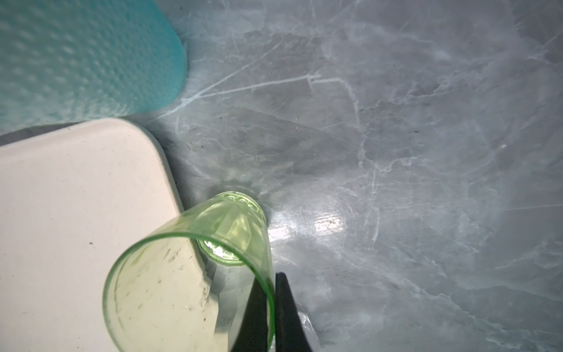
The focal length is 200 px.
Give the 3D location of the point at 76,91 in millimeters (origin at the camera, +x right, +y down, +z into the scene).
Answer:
(-66, -25, 66)

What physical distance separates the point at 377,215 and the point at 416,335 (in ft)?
0.382

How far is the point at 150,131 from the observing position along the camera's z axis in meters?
0.148

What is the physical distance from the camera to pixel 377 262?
163 mm

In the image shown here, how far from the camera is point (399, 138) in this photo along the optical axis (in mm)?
142

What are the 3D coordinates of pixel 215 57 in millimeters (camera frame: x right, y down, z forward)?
(-41, -72, 136)

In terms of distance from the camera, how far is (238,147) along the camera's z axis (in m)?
0.148

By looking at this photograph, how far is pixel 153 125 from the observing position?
0.483 ft

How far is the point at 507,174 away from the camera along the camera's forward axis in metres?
0.144

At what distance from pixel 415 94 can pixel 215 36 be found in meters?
0.141

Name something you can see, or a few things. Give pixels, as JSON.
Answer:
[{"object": "green glass", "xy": [231, 219]}]

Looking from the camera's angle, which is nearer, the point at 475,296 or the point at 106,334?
the point at 475,296

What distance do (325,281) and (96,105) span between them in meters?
0.184

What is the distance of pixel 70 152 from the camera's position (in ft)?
0.494

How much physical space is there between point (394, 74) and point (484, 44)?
0.057 meters

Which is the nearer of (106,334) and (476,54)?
(476,54)

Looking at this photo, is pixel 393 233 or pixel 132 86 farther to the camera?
pixel 393 233

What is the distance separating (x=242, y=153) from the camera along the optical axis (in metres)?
0.149
